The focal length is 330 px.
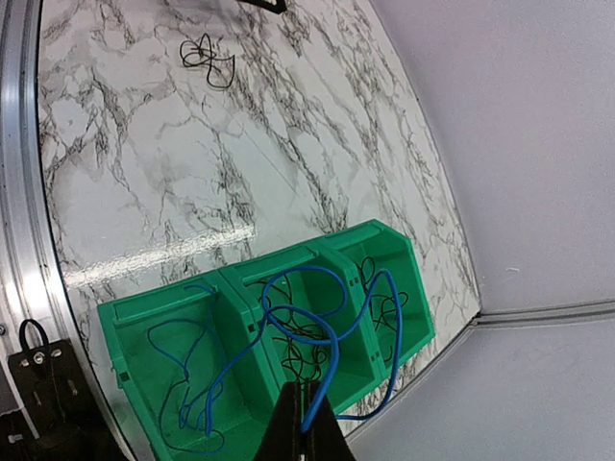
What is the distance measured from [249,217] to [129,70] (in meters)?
0.230

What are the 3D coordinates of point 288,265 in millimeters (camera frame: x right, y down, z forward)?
(-11, 39, 343)

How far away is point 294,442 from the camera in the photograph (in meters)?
0.064

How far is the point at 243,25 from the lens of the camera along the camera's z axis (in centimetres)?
43.8

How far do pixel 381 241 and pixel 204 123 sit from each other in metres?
0.276

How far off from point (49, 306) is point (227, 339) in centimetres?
17.8

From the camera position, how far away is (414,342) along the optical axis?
1.281ft

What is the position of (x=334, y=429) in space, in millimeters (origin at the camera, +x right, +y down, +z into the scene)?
(8, 47, 67)

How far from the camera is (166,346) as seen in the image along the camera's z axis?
294mm

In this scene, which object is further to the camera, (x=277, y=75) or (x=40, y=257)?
(x=277, y=75)

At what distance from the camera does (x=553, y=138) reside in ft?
1.608

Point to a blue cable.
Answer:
[324, 386]

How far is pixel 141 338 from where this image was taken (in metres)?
0.281

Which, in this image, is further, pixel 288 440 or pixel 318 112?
pixel 318 112

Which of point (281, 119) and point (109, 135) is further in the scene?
point (281, 119)

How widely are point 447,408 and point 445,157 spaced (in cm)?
51.7

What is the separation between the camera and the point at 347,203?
18.69 inches

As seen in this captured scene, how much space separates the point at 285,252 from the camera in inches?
13.88
